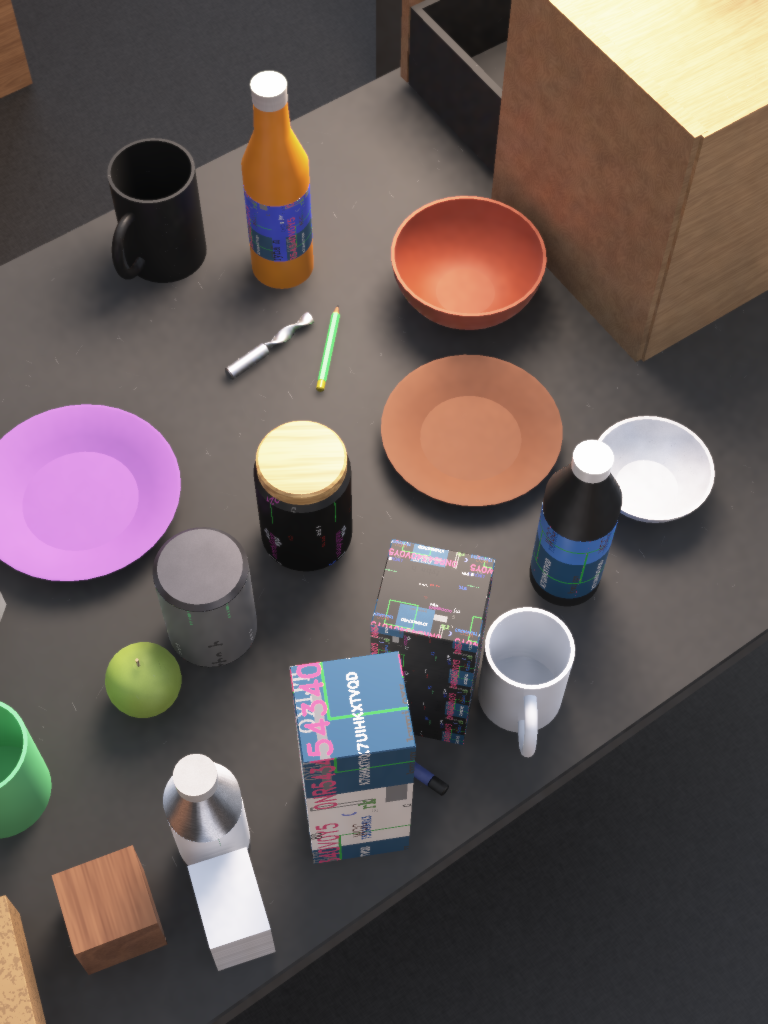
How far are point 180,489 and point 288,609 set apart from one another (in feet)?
0.51

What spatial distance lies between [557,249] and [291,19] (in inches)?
64.94

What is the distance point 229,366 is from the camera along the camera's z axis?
52.80 inches

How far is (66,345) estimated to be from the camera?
1.37 meters

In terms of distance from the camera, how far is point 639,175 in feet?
3.95

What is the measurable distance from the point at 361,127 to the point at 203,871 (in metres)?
0.81

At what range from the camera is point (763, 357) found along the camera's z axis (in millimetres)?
1366

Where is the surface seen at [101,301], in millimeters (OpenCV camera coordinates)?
(-270, -201, 1393)

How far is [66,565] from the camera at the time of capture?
123.3 cm

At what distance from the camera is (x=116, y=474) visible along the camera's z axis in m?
1.29

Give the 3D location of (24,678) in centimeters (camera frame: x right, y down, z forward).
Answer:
(-29.4, 13.6, 119.5)

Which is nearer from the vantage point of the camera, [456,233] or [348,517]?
[348,517]

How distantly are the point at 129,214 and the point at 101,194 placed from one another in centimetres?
134.1

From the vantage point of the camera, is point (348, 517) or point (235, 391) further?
point (235, 391)

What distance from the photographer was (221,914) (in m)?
1.03

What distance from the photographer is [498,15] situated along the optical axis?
1.52 meters

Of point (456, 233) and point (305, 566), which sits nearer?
point (305, 566)
